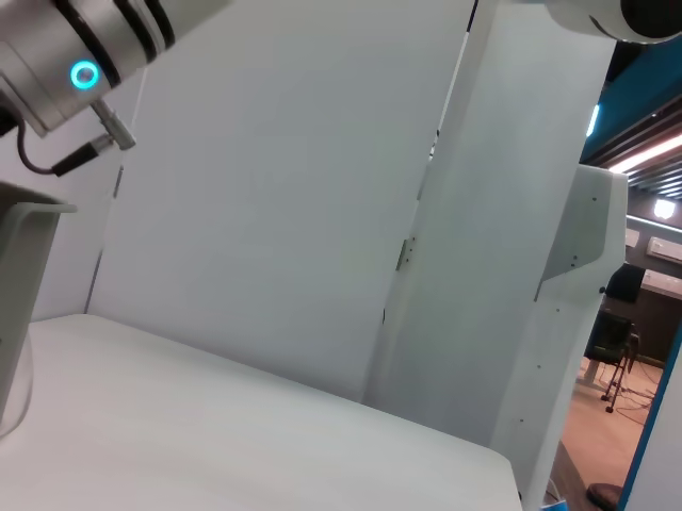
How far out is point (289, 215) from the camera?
0.876 metres

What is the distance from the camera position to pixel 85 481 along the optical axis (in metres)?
0.463

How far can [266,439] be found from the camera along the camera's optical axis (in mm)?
635

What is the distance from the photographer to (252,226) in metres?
0.882

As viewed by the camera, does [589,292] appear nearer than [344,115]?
No

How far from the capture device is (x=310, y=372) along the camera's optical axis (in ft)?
2.905

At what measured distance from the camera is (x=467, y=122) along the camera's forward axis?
0.883 m

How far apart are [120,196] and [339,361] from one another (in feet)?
1.232

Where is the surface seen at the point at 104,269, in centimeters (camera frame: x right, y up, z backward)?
(-31.8, -1.4, -90.4)

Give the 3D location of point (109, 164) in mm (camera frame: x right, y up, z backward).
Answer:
(-297, 126, -862)

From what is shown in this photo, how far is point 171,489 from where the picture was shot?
1.599ft

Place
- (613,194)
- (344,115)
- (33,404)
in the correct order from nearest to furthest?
(33,404) < (344,115) < (613,194)

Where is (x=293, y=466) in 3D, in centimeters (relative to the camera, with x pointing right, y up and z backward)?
(-3.7, -18.7, -58.7)

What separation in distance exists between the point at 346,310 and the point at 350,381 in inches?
3.84

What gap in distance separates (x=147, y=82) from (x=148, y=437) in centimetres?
51.5

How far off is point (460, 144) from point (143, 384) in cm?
51.2

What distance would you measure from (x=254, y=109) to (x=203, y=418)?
43.0 centimetres

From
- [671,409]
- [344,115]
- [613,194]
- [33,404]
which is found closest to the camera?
[33,404]

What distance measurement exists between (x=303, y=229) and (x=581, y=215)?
0.995 m

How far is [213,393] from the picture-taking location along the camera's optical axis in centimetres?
72.0

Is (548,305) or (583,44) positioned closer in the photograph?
(583,44)

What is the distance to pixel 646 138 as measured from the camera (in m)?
4.998

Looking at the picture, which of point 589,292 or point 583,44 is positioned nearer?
point 583,44
